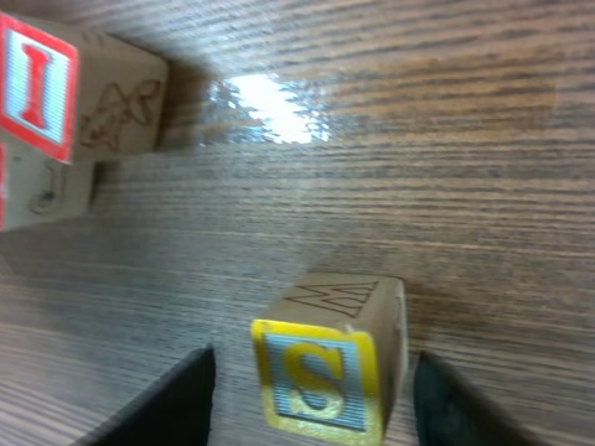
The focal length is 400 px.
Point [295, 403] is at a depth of 89 mm.
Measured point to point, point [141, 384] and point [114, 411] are 28 mm apart.
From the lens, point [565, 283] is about 89 mm away.
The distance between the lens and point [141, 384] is 166 mm.
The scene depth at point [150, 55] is 116 mm.
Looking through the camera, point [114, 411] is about 180 mm away.
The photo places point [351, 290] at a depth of 100 mm.
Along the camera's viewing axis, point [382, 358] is 85 mm out.
